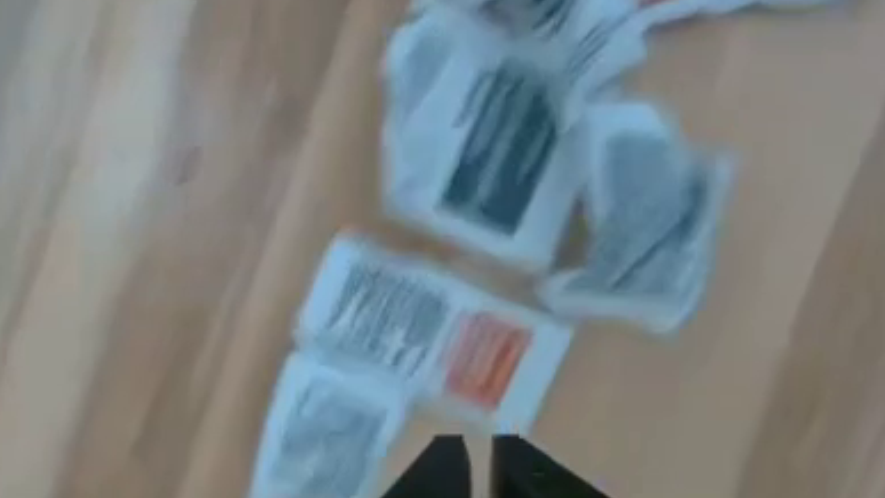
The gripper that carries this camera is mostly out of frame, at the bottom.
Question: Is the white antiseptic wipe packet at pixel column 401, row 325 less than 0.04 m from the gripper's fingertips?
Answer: no

